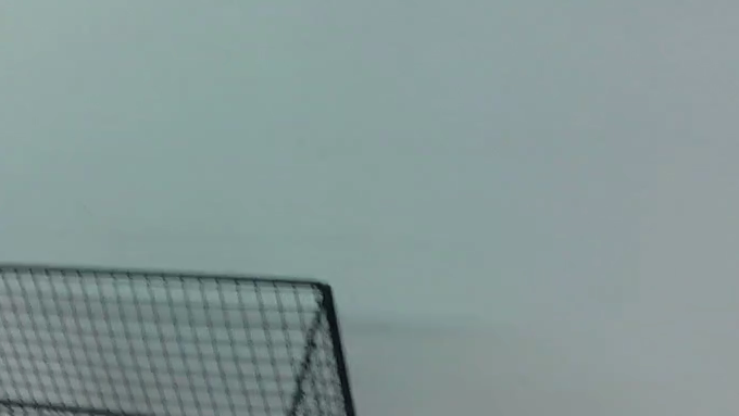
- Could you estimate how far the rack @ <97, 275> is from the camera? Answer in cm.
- 76.5cm
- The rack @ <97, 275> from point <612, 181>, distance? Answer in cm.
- 39.7cm
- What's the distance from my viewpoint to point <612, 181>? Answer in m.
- 0.618m
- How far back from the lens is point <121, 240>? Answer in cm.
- 75.4cm
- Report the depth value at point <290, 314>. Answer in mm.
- 724mm
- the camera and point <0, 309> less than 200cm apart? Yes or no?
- Yes
